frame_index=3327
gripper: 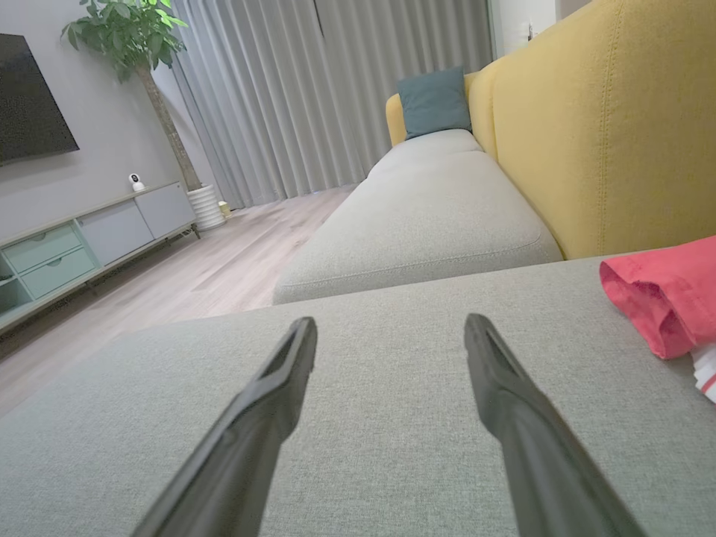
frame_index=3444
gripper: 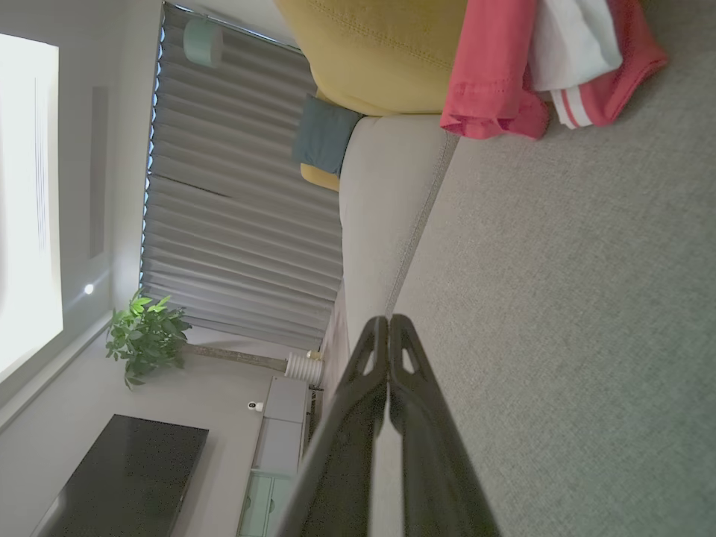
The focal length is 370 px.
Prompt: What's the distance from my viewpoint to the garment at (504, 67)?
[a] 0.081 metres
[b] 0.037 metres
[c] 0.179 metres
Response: [c]

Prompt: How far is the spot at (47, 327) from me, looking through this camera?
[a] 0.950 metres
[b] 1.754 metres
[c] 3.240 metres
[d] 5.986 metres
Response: [c]

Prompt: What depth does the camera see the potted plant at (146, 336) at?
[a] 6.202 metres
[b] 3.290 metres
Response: [b]

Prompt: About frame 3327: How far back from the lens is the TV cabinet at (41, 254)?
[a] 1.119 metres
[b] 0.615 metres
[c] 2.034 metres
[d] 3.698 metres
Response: [c]

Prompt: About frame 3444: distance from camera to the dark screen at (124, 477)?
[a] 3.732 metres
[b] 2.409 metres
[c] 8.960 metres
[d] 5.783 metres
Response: [b]

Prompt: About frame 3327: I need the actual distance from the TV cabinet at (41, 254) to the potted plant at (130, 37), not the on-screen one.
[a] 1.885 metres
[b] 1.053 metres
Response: [a]

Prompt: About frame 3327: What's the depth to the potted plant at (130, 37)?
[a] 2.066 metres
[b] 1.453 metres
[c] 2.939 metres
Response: [c]

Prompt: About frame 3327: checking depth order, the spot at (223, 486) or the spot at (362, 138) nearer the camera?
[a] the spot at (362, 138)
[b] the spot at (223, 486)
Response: [b]

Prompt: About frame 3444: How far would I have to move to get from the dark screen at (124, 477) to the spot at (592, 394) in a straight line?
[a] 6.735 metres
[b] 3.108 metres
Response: [b]

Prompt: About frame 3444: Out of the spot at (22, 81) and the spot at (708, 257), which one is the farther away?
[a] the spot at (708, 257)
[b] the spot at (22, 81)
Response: [b]

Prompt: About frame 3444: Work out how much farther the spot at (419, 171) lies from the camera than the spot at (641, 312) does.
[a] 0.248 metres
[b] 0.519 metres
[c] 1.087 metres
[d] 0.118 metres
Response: [b]

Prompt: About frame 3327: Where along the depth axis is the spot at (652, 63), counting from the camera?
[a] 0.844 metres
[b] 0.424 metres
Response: [b]

